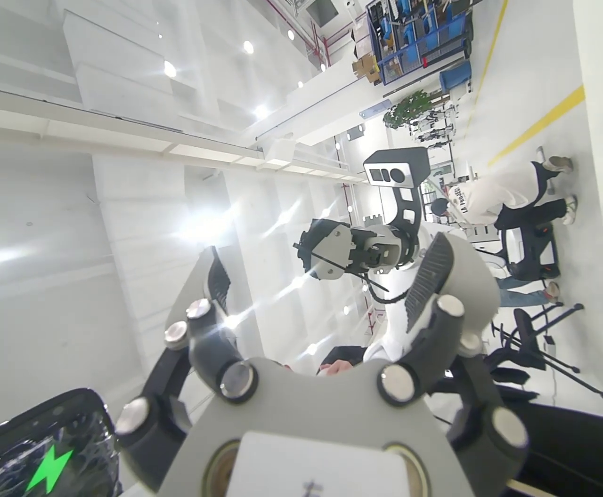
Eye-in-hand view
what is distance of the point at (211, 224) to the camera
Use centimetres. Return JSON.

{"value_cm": 488.7}

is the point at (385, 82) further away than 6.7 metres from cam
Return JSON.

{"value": false}

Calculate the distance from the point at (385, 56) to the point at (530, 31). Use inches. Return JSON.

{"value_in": 105.5}

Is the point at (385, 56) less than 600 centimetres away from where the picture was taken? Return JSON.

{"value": true}

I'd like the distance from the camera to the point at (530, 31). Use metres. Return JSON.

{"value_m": 1.897}

